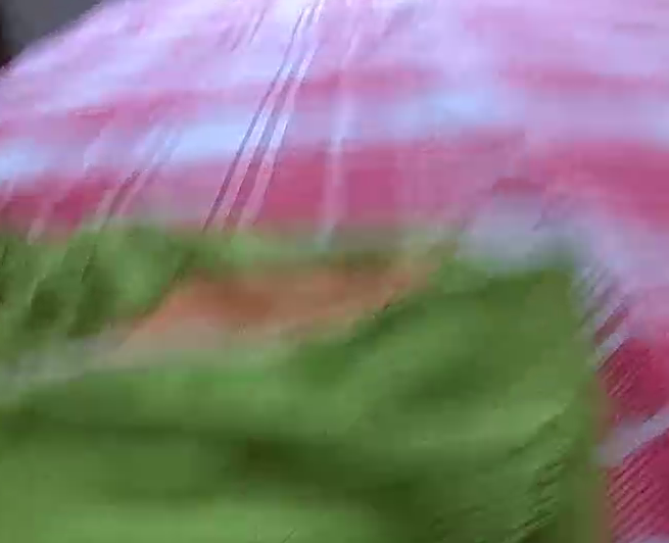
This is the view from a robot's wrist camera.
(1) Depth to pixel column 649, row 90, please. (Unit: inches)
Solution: 15.4 inches.
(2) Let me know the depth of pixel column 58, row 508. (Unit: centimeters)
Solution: 14.0 centimeters.
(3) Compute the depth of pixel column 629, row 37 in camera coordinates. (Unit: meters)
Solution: 0.528 meters.
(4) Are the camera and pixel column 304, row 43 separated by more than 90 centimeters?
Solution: No.
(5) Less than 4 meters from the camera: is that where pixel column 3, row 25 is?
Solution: Yes.
